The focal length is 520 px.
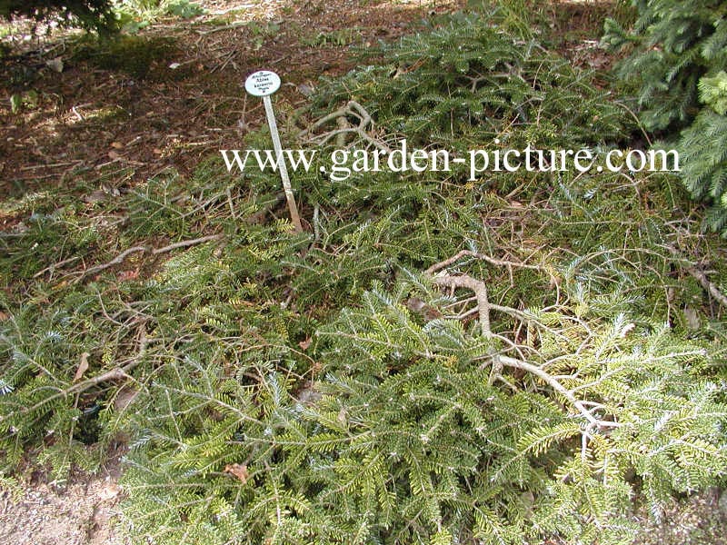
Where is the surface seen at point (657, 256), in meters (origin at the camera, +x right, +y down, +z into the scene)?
(1.35, -0.07, 2.38)

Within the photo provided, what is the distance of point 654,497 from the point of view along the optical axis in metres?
1.53

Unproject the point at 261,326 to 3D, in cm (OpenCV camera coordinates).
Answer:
(-46, 24, 233)

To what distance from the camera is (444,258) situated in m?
2.53

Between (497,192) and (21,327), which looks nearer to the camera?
(21,327)

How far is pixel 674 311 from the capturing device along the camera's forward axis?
215 cm

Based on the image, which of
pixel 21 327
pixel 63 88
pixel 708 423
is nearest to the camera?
pixel 708 423

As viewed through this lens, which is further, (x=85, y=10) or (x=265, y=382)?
(x=85, y=10)

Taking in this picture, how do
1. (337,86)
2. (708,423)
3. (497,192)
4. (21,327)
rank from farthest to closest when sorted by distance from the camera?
(337,86), (497,192), (21,327), (708,423)

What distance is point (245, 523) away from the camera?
1.68 meters

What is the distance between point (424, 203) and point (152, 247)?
1568mm

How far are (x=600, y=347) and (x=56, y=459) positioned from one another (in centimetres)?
204

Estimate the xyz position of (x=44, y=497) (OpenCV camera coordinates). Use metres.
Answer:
(-1.25, 0.88, 2.04)

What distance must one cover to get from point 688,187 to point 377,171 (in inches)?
59.4

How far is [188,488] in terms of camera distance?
1.75m

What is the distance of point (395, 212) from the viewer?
2.61m

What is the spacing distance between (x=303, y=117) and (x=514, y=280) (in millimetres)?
1988

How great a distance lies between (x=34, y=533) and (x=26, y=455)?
364 millimetres

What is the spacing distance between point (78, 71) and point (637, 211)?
174 inches

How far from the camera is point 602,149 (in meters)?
2.87

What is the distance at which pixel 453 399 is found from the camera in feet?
5.59

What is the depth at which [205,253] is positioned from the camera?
2.66 meters

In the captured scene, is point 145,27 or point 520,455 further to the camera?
point 145,27
